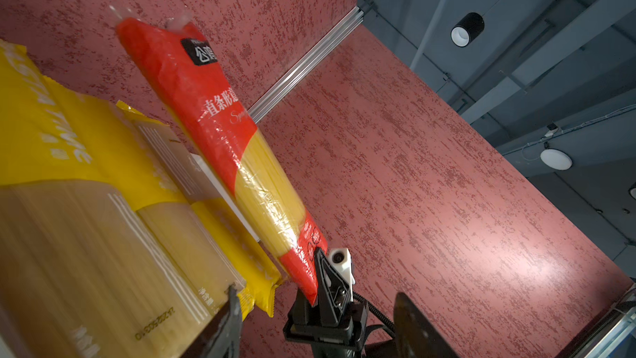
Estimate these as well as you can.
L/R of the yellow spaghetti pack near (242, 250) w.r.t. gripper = left
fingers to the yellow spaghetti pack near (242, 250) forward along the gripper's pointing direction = 163 millimeters
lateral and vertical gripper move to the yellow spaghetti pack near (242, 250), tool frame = left by 92 millimeters and down by 126 millimeters
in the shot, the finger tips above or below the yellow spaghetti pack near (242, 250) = below
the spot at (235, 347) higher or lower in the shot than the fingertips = lower
